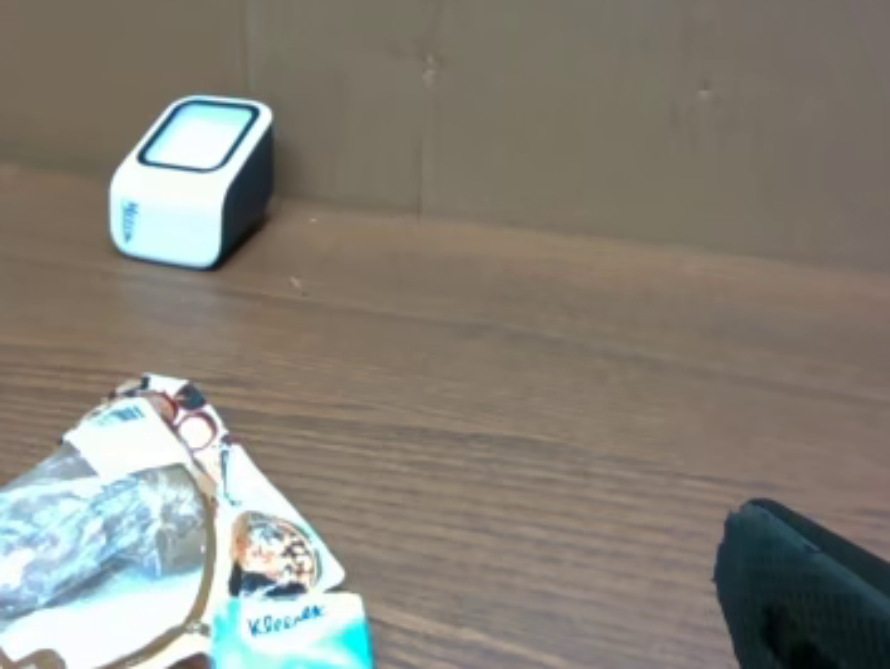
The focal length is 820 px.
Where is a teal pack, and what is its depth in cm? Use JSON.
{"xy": [287, 640], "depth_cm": 26.6}
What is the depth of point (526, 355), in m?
0.469
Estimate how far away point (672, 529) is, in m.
0.346
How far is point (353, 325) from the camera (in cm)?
50.3
